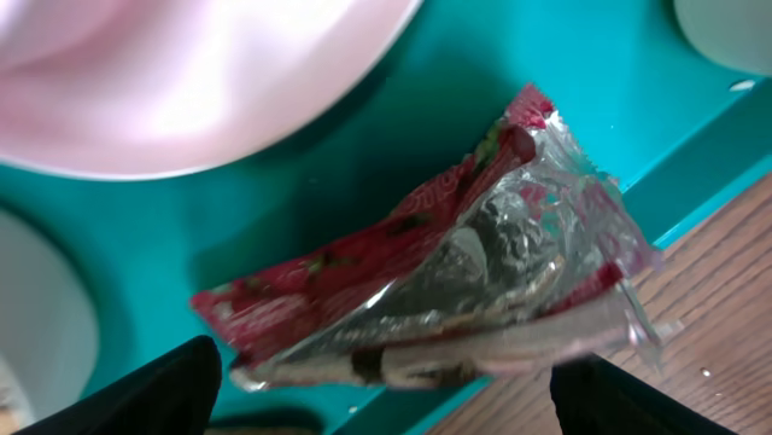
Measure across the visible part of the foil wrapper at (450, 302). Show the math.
True size: about 8.7 cm
Opposite edges: (327, 381), (621, 195)
Size in the image = sqrt((621 - 327)^2 + (381 - 195)^2) = 348 px
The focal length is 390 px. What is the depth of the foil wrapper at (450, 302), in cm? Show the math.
Depth = focal length * true size / size in the image = 390 * 8.7 / 348 = 9.7 cm
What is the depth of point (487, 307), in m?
0.087
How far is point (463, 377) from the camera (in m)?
0.085
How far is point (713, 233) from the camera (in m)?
0.138
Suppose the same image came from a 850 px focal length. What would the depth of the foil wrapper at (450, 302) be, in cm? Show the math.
Depth = focal length * true size / size in the image = 850 * 8.7 / 348 = 21.2 cm
